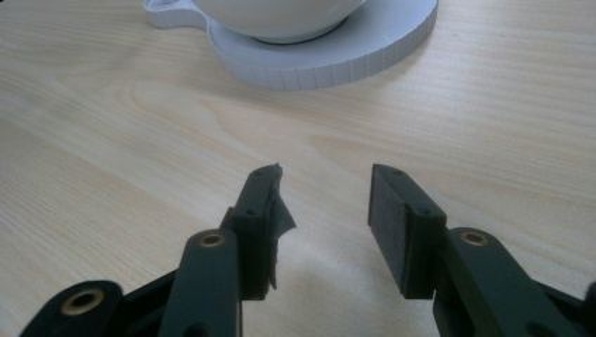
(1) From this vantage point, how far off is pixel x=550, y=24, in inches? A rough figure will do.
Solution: About 7 inches.
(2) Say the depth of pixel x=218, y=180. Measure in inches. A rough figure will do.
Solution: Looks like 6 inches.
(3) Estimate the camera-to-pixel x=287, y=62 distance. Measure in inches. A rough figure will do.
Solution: It's about 7 inches away.
